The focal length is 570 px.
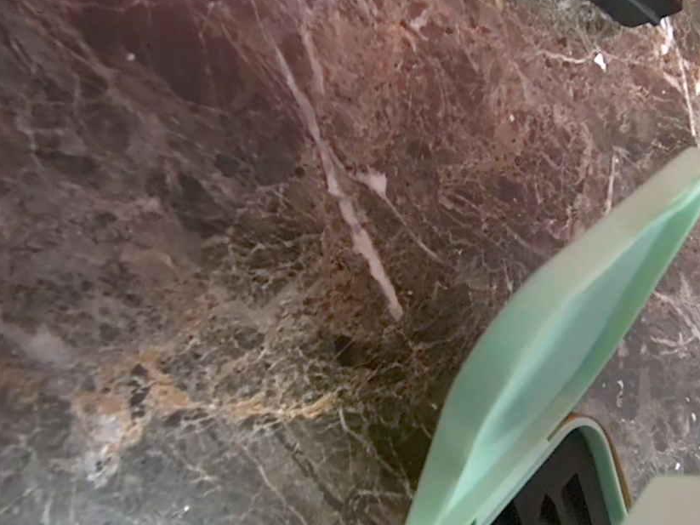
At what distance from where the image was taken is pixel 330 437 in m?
0.172

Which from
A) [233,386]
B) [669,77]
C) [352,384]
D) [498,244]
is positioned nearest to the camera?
[233,386]

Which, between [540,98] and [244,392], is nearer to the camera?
[244,392]

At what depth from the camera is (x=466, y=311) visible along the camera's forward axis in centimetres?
20.4

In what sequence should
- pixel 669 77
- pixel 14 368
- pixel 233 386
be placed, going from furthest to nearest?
pixel 669 77 > pixel 233 386 > pixel 14 368

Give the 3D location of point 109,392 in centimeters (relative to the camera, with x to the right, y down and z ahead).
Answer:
(-5.5, 2.8, 13.9)

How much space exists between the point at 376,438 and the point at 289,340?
4.4 centimetres

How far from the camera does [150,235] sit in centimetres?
14.5

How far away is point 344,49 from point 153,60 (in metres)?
0.057

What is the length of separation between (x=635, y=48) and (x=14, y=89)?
0.261m

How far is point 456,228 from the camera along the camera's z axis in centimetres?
20.2

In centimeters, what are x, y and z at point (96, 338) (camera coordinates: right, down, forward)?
(-5.7, 1.6, 13.8)

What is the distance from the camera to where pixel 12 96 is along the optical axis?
13.0 cm

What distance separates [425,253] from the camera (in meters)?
0.193

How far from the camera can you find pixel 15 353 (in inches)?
5.08

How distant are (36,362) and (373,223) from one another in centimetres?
9.6

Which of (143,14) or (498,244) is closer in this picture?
(143,14)

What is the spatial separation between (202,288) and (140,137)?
1.47 inches

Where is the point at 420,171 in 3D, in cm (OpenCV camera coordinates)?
(2.5, -2.9, 19.3)

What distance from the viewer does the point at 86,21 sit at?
13.8 cm

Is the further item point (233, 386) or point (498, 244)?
point (498, 244)

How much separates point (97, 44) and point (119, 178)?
1.13 inches

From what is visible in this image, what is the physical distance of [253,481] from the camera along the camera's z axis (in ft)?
0.519
